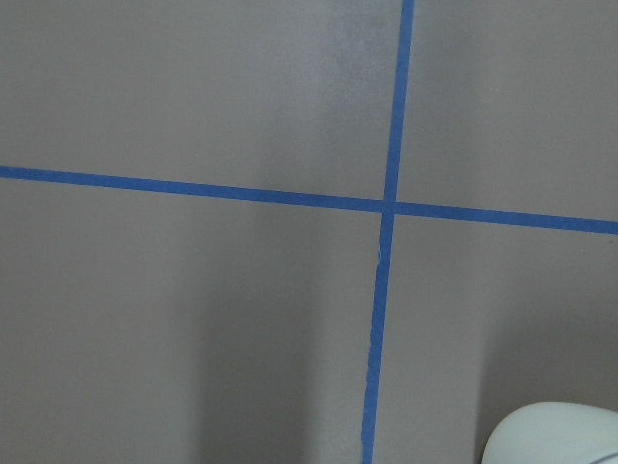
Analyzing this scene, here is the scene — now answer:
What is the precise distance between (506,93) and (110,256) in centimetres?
35.1

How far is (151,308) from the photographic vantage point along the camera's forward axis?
0.378 metres

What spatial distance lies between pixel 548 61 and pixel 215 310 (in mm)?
336

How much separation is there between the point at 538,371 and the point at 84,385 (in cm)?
35.9

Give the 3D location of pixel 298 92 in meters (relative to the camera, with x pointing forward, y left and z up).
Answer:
(0.386, 0.009, 0.117)

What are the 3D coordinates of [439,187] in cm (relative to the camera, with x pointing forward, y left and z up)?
(37.0, -10.4, 3.6)

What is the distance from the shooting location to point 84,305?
38.2cm

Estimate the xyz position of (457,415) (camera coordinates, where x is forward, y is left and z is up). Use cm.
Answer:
(35.3, -11.3, -14.0)

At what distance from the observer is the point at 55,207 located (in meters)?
0.392

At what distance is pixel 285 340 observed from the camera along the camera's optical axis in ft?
1.207

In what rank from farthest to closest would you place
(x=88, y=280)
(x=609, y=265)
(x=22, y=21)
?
(x=22, y=21), (x=88, y=280), (x=609, y=265)

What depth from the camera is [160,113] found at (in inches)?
15.46

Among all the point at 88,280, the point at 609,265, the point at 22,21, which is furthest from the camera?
the point at 22,21

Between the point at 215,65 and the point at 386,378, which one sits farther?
the point at 215,65

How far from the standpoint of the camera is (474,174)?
0.369 m

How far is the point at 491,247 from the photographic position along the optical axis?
0.363m

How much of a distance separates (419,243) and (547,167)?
0.117 meters

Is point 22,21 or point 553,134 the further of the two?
point 22,21

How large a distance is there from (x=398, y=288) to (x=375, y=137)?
0.123 meters

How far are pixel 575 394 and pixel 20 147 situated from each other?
495 millimetres

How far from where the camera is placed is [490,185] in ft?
1.204

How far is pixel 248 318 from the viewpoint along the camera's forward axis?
0.372 meters

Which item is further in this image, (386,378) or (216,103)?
(216,103)
